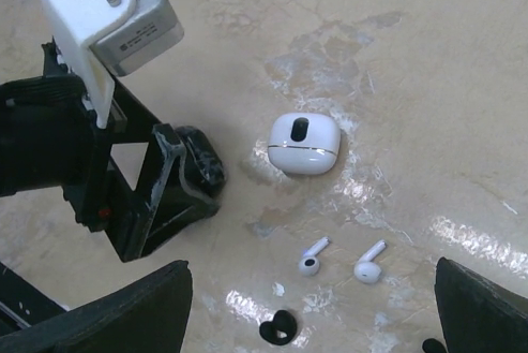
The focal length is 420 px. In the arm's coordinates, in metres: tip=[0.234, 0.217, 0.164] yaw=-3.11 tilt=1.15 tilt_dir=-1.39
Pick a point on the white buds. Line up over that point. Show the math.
White buds: pixel (312, 260)
Spot straight below the gripper: (383, 296)
Error right in the image ~ -0.046 m
Error up in the image ~ 0.024 m
Image right, in the arm's axes = (cos(yaw), sin(yaw)) = (cos(-3.11), sin(-3.11)) = (-1.000, -0.032)
Image up, in the arm's axes = (-sin(yaw), cos(yaw)) = (0.032, -1.000)
Move = error right * image right + error up * image up = -0.046 * (-1.000, -0.032) + 0.024 * (0.032, -1.000) = (0.047, -0.023) m
New position = tip + move = (0.234, 0.217) + (0.047, -0.023) = (0.281, 0.194) m
Distance to move = sqrt(0.047**2 + (-0.023)**2) = 0.052 m
Lined up before the move (within 0.02 m)? 0.052 >= 0.02, so no
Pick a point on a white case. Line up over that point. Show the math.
White case: pixel (303, 144)
Spot straight below the gripper: (383, 296)
Error right in the image ~ -0.048 m
Error up in the image ~ 0.106 m
Image right, in the arm's axes = (cos(yaw), sin(yaw)) = (cos(-3.11), sin(-3.11)) = (-1.000, -0.032)
Image up, in the arm's axes = (-sin(yaw), cos(yaw)) = (0.032, -1.000)
Move = error right * image right + error up * image up = -0.048 * (-1.000, -0.032) + 0.106 * (0.032, -1.000) = (0.051, -0.104) m
New position = tip + move = (0.234, 0.217) + (0.051, -0.104) = (0.285, 0.113) m
Distance to move = sqrt(0.051**2 + (-0.104)**2) = 0.116 m
Lined up before the move (within 0.02 m)? 0.116 >= 0.02, so no
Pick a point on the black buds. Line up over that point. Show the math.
Black buds: pixel (277, 329)
Spot straight below the gripper: (383, 296)
Error right in the image ~ -0.077 m
Error up in the image ~ -0.023 m
Image right, in the arm's axes = (cos(yaw), sin(yaw)) = (cos(-3.11), sin(-3.11)) = (-1.000, -0.032)
Image up, in the arm's axes = (-sin(yaw), cos(yaw)) = (0.032, -1.000)
Move = error right * image right + error up * image up = -0.077 * (-1.000, -0.032) + (-0.023) * (0.032, -1.000) = (0.076, 0.025) m
New position = tip + move = (0.234, 0.217) + (0.076, 0.025) = (0.310, 0.242) m
Distance to move = sqrt(0.076**2 + 0.025**2) = 0.080 m
Lined up before the move (within 0.02 m)? 0.080 >= 0.02, so no
